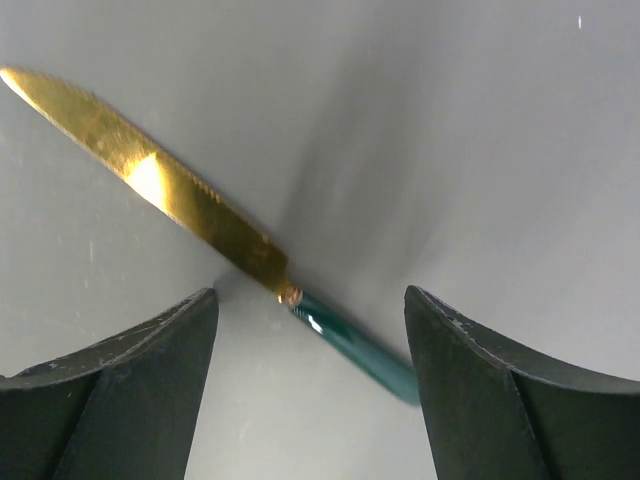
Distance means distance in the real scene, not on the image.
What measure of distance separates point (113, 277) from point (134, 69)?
72 millimetres

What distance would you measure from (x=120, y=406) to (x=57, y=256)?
0.282 ft

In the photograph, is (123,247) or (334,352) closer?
(123,247)

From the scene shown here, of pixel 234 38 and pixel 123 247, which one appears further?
pixel 123 247

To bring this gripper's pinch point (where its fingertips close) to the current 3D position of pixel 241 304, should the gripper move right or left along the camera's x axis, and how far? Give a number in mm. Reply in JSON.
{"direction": "left", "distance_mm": 27}

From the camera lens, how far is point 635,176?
15.4 centimetres

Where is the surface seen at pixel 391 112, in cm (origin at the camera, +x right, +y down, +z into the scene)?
(2.4, -4.4, 13.3)

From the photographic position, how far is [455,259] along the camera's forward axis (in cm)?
15.8

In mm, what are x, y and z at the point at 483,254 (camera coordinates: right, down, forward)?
(66, 5, 158)

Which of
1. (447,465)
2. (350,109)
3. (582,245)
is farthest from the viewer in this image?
(582,245)

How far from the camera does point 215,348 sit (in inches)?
6.28

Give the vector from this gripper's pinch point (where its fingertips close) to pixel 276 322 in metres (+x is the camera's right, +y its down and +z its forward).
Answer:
(-0.014, 0.012, 0.009)

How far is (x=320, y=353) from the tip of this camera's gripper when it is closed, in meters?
0.03

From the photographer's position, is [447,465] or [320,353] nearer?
[447,465]

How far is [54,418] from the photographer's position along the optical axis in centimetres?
5.7

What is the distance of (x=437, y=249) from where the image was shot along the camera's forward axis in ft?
0.51

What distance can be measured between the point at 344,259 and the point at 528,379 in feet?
0.29

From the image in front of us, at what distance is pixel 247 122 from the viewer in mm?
128

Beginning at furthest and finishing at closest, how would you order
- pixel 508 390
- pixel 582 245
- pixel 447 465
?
pixel 582 245 > pixel 447 465 > pixel 508 390

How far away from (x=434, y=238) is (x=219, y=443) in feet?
0.44

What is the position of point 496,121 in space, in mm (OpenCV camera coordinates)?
(63, -43, 138)

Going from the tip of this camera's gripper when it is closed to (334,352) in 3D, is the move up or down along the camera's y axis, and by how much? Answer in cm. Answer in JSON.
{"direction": "down", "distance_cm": 2.7}

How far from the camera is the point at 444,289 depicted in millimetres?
162

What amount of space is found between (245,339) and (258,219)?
0.170 ft

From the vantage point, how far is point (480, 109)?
0.14 m

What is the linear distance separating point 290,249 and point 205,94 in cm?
6.0

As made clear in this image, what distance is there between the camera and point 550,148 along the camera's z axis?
0.14 meters
